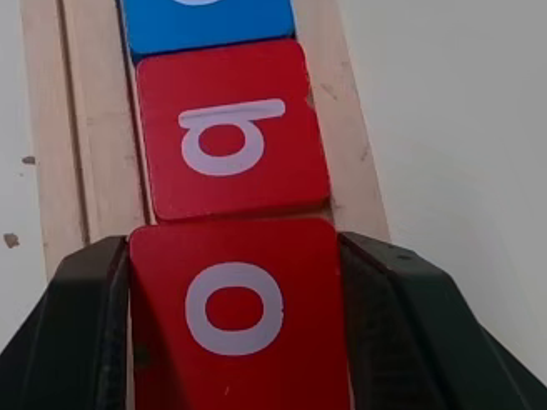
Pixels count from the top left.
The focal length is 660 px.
[request] Is the spot at pixel 531,137 nearer the camera than the spot at pixel 55,295, or is it the reverse? Answer in a sentence.
[reply] The spot at pixel 55,295 is in front.
[request] 5 cm — is the spot at pixel 374,387 closer than that to the camera?
[reply] Nope
[request] depth check: the spot at pixel 262,402 vs the spot at pixel 52,364, which is farther
Answer in a sentence.
[reply] The spot at pixel 262,402 is deeper.
[request] Looking at this photo, would you say the spot at pixel 376,127 is nearer to the camera than the spot at pixel 82,334?
[reply] Nope
